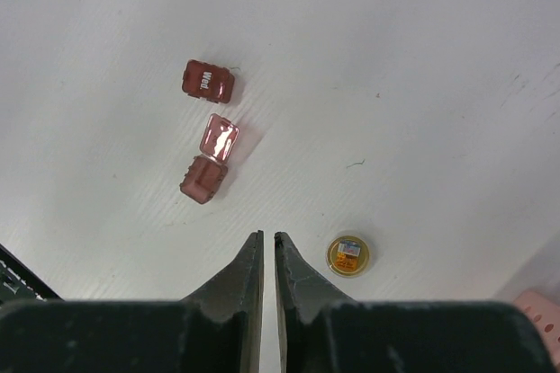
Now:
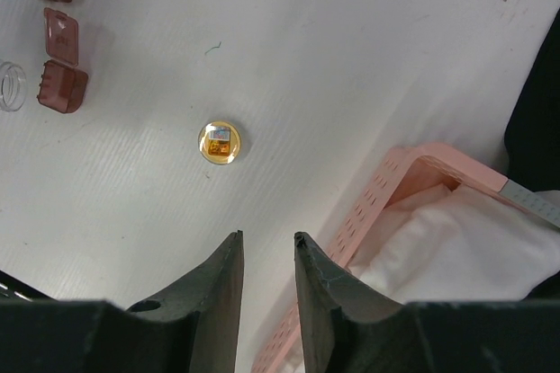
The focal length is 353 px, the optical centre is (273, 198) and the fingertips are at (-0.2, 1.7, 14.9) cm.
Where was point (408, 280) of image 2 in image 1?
out of view
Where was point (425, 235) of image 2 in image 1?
out of view
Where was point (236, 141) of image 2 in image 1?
[364, 258]
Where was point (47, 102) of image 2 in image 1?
[186, 189]
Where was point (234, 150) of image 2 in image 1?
[361, 266]
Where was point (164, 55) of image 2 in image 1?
[305, 162]
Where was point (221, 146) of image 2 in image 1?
[349, 260]
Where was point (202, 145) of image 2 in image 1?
[329, 255]
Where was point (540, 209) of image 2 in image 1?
out of view
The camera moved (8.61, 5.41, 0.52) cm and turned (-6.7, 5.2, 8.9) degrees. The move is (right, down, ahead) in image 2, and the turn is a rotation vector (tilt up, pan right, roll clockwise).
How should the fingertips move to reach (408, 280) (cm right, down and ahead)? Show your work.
Same point in image 1: out of view, so can't triangulate
Depth ≈ 23.3 cm
Right of the camera = (x − centre x) × depth / focal length = (408 − 273) × 23.3 / 353 = 8.9 cm
Down from the camera = (y − centre y) × depth / focal length = (280 − 198) × 23.3 / 353 = 5.4 cm
From the fingertips = (right, down, depth) − fingertips = (8.9, 5.4, 23.3) − (-0.2, 1.7, 14.9) = (9.1, 3.7, 8.4) cm
Is that point where the fingertips would close? no
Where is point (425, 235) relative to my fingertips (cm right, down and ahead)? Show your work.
Same point in image 1: out of view, so can't triangulate
Depth ≈ 25.1 cm
Right of the camera = (x − centre x) × depth / focal length = (425 − 273) × 25.1 / 353 = 10.8 cm
Down from the camera = (y − centre y) × depth / focal length = (235 − 198) × 25.1 / 353 = 2.6 cm
From the fingertips = (right, down, depth) − fingertips = (10.8, 2.6, 25.1) − (-0.2, 1.7, 14.9) = (11.0, 0.9, 10.2) cm
Is that point where the fingertips would close? no
